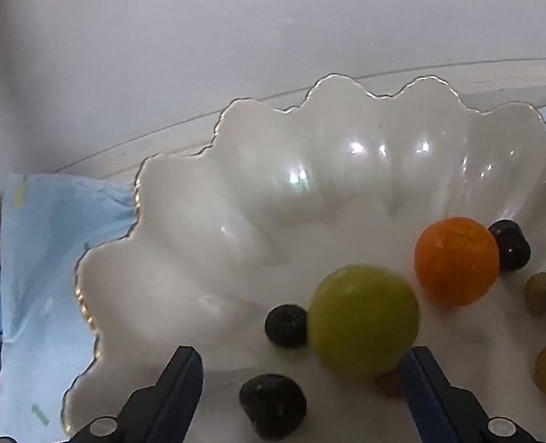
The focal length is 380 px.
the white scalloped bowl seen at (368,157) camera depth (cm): 23
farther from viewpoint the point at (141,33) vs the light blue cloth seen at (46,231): light blue cloth seen at (46,231)
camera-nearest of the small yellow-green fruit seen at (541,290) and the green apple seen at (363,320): green apple
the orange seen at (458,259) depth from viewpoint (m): 0.16
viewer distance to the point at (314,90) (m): 0.22
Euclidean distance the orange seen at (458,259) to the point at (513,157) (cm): 9
